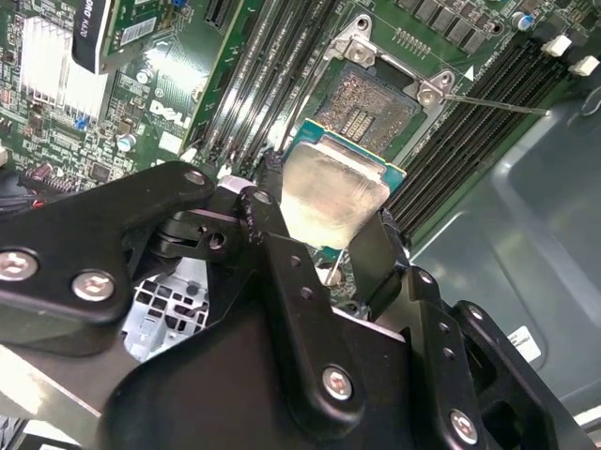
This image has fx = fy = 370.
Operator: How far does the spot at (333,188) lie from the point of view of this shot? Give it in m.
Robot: About 0.144 meters.
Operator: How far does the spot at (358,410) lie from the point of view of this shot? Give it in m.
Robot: About 0.060 meters.
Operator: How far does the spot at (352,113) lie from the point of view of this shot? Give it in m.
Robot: About 0.217 meters.
